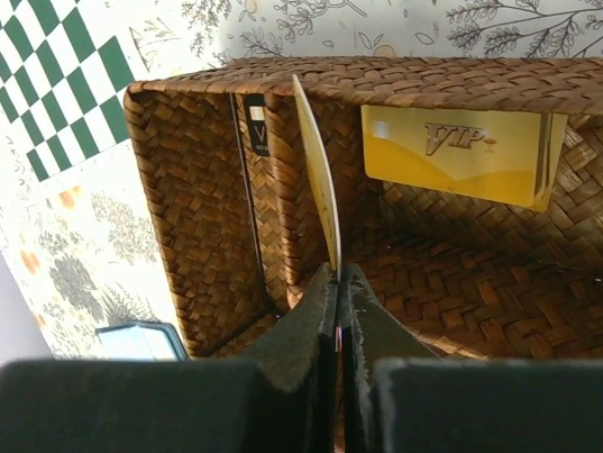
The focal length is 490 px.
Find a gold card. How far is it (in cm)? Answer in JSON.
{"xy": [459, 152], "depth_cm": 21.4}
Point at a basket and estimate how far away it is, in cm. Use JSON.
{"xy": [505, 281], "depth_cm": 21.9}
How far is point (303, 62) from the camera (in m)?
0.246
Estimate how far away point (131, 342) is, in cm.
57.5
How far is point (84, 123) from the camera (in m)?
0.457
